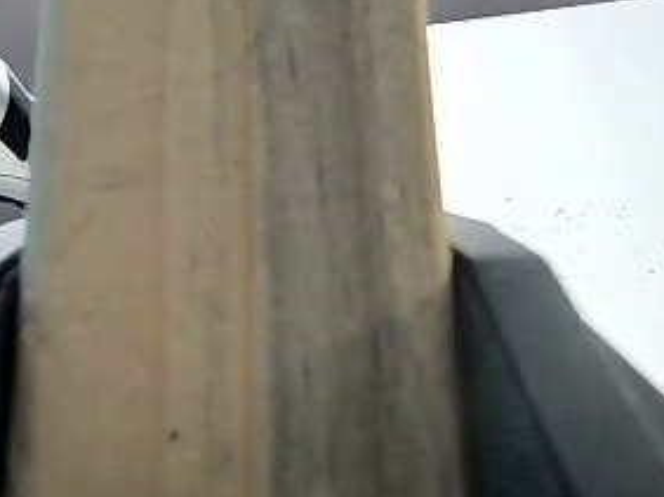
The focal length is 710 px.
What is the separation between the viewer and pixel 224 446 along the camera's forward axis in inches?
2.72

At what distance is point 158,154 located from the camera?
0.073 metres

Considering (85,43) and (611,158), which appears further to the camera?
(611,158)

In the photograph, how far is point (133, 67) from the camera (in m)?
0.074

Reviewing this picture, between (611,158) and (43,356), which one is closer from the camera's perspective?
(43,356)

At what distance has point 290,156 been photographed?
76 mm

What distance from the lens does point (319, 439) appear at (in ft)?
0.234

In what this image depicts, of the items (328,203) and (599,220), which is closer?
(328,203)

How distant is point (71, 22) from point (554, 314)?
0.059m

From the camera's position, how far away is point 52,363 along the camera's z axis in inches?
2.71

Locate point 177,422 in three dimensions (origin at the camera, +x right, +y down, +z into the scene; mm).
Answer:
(-15, 17, 69)

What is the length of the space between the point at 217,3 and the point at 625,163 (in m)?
0.555

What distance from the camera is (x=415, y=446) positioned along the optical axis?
7.3 centimetres

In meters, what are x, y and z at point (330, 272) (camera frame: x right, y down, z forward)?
(0.000, 0.002, 0.075)

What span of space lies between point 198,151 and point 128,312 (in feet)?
0.059

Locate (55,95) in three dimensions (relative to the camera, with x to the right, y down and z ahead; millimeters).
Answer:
(-30, -17, 75)

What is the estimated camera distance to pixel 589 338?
69 millimetres

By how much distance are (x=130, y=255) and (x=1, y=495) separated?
2.5 cm

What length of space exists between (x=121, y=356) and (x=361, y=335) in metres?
0.024

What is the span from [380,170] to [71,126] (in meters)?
0.034

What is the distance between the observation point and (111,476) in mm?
68
